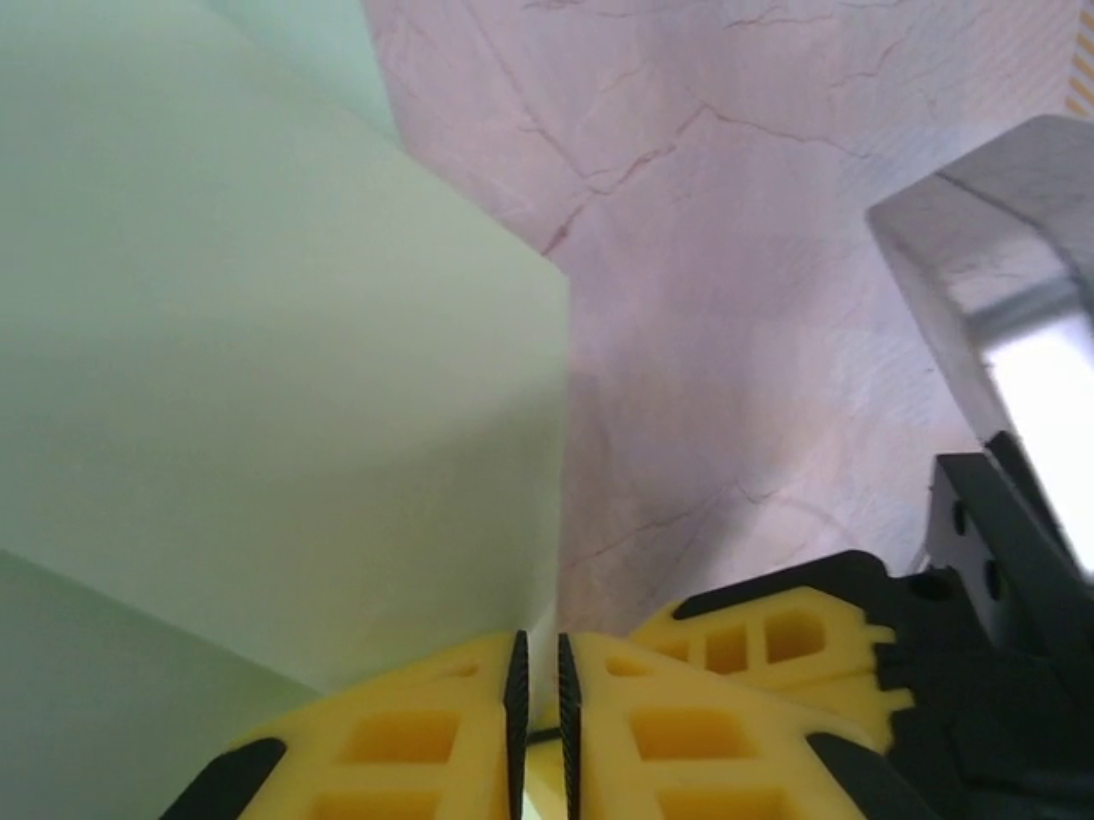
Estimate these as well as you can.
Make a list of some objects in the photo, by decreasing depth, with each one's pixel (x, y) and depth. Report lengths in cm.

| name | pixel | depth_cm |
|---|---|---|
| light green paper | [277, 395] | 7.3 |
| light green paper | [329, 43] | 7.1 |

